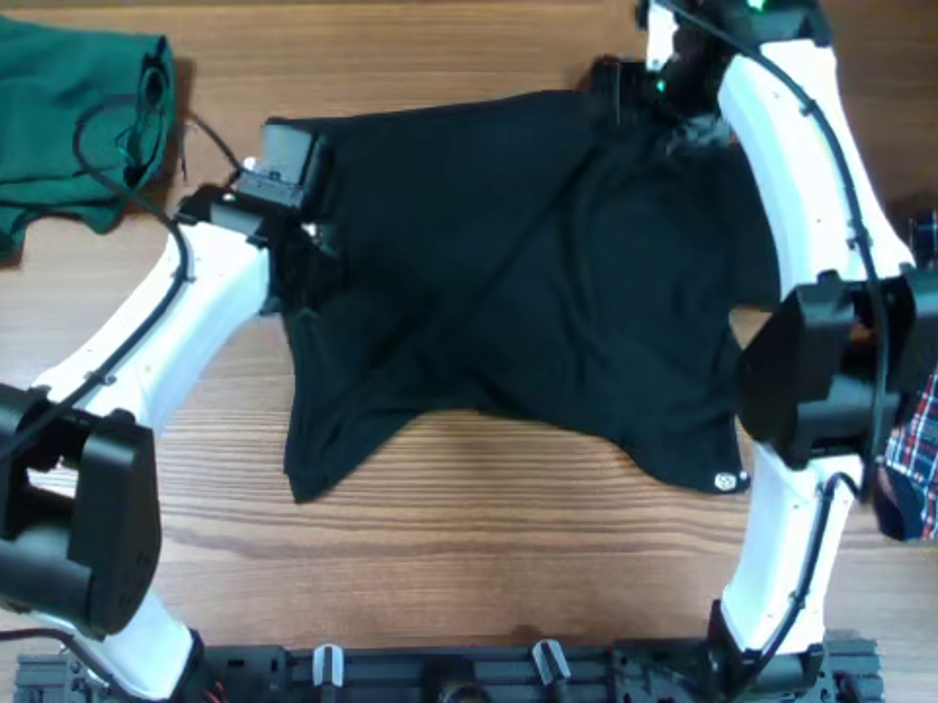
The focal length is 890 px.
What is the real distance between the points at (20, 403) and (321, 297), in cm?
35.8
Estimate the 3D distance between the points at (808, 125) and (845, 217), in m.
0.068
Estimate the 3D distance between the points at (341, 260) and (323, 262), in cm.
1.6
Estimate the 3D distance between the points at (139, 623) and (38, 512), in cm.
14.1
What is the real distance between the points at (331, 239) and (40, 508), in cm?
37.9
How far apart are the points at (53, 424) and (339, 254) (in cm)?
35.9
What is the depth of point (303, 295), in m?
0.774
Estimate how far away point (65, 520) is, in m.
0.471
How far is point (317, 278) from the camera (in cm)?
76.7
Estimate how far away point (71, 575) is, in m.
0.457
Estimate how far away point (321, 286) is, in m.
0.780
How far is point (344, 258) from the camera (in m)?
0.780
